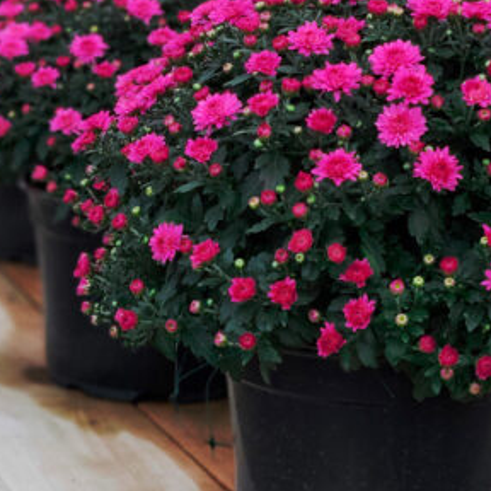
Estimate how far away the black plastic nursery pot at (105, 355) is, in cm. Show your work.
Edge pixels: (29, 188), (220, 397)
Actual span ~ 38.8 cm
Span in pixels = sqrt((220 - 29)**2 + (397 - 188)**2) = 283 px
Focal length ~ 1540 px
Distance = focal length * actual span / span in pixels = 1540 * 38.8 / 283 = 211.1 cm
